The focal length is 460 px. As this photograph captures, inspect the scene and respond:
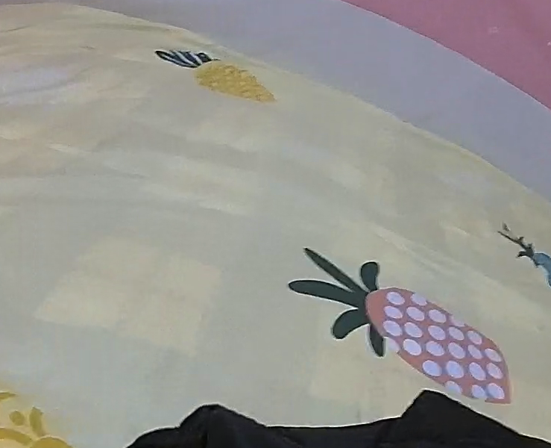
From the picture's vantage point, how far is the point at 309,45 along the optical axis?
69.7 centimetres

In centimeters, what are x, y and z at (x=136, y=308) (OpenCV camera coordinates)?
(-7.7, 4.4, 24.4)

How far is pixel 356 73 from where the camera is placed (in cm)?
71.1

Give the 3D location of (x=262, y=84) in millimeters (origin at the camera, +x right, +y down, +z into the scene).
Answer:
(-21, -205, 648)

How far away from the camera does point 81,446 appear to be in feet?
0.539

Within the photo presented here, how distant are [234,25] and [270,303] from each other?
21.54 inches

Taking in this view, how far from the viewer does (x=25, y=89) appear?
16.51 inches

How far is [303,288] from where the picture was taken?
320mm

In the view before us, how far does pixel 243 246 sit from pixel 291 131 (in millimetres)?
257

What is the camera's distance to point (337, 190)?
473 mm

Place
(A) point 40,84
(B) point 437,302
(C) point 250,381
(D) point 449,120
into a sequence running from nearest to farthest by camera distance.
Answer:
(C) point 250,381, (B) point 437,302, (A) point 40,84, (D) point 449,120

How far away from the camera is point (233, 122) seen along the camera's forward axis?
1.684ft

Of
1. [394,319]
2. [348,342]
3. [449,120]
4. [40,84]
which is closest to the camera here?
[348,342]

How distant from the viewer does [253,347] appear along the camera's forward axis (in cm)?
25.6

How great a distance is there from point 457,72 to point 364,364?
0.582 m

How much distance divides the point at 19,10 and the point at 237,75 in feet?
1.246

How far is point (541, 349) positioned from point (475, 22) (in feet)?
1.707

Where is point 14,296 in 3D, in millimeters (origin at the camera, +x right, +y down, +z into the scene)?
(-140, 30, 217)

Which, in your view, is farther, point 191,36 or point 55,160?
point 191,36

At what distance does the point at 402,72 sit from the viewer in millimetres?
700

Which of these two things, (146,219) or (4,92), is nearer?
(146,219)

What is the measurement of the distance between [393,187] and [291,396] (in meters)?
0.356

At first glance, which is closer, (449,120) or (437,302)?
(437,302)
